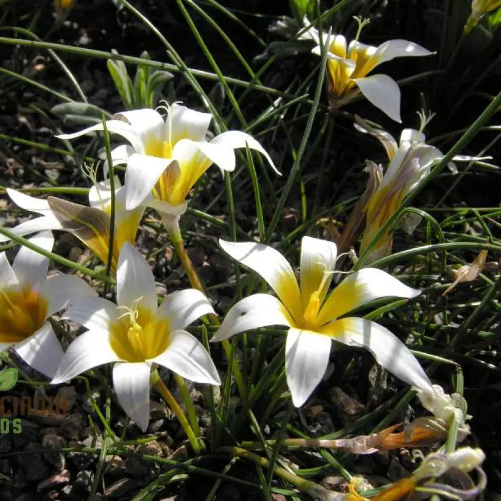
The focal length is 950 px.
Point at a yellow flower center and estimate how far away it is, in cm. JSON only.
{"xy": [16, 314], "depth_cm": 16.6}
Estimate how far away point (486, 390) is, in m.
0.198
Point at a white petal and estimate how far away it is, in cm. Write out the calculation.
Pixel: (379, 348)
Endpoints: (333, 321), (432, 389)
Size in pixels = sqrt((432 - 333)^2 + (389 - 321)^2) = 120 px
Real size ≈ 1.9 cm
Depth = focal length * real size / size in pixels = 950 * 1.9 / 120 = 15.0 cm
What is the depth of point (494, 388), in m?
0.195
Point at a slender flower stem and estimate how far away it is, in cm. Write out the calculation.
Pixel: (197, 285)
Endpoints: (162, 213), (245, 393)
Size in pixels = sqrt((245 - 162)^2 + (393 - 213)^2) = 198 px
Real size ≈ 3.6 cm
Depth = focal length * real size / size in pixels = 950 * 3.6 / 198 = 17.3 cm
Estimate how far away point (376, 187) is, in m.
0.179
